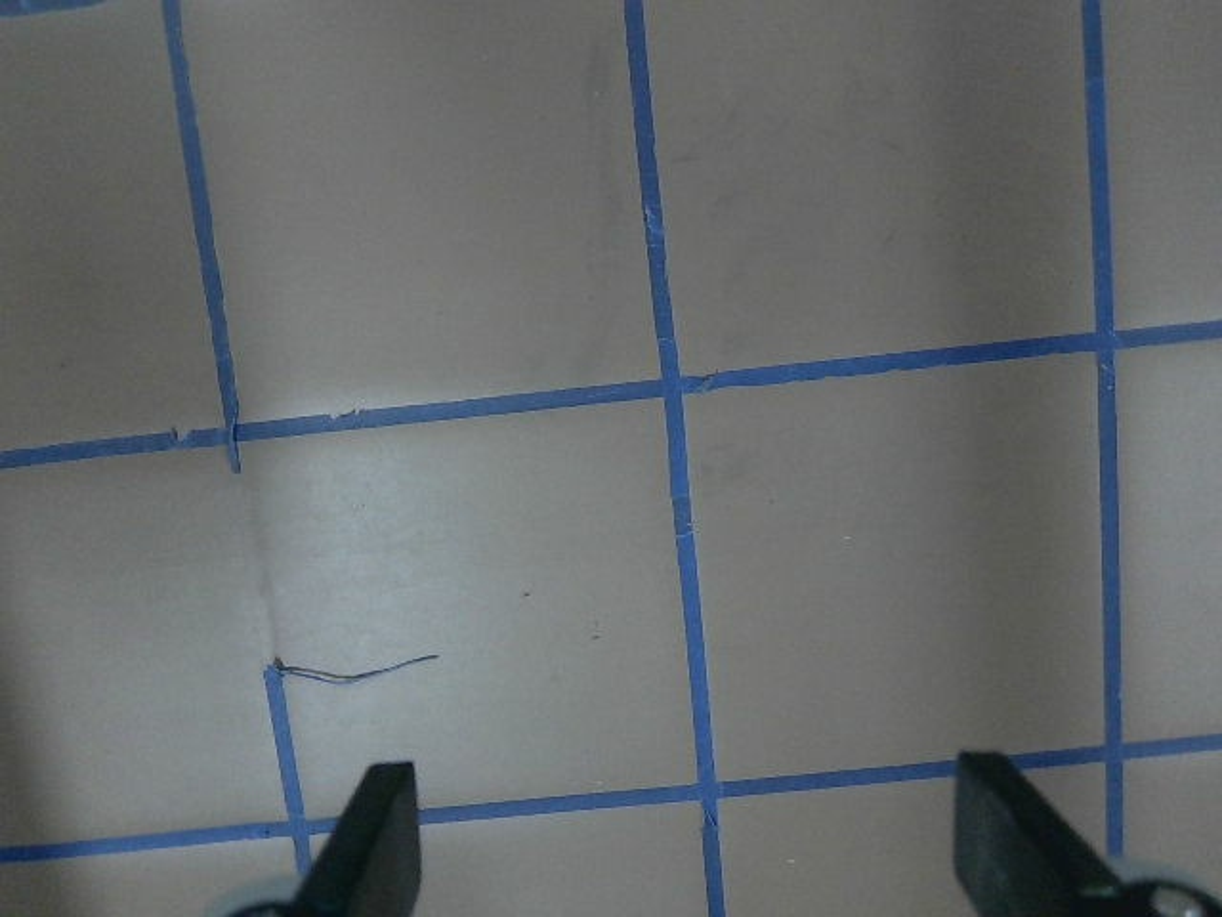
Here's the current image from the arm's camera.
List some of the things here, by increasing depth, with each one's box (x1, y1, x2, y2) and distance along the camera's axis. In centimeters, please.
blue tape: [1117, 321, 1222, 350]; 48.1 cm
blue tape: [0, 430, 225, 470]; 49.7 cm
blue tape: [1123, 734, 1222, 760]; 51.5 cm
blue tape: [263, 667, 311, 875]; 51.6 cm
blue tape: [722, 747, 1104, 799]; 52.0 cm
blue tape: [420, 785, 701, 823]; 52.3 cm
blue tape: [0, 821, 290, 864]; 52.8 cm

